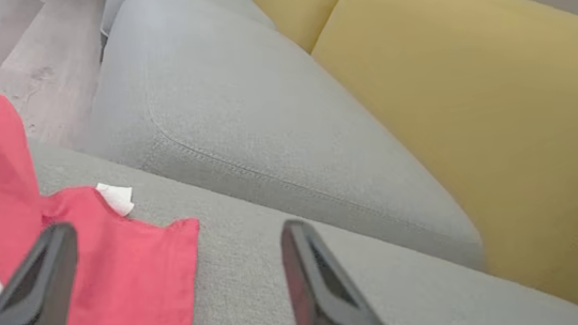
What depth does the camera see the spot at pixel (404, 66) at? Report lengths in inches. Somewhere near 49.7 inches.
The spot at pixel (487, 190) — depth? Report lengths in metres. The camera is 0.929 metres from the spot at pixel (487, 190).
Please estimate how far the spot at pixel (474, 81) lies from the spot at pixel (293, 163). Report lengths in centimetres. Roughly 50.5 centimetres in a straight line.
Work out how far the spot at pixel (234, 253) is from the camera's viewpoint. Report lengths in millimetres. Roughly 356 millimetres.
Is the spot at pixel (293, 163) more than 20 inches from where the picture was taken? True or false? True
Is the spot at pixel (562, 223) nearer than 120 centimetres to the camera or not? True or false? True
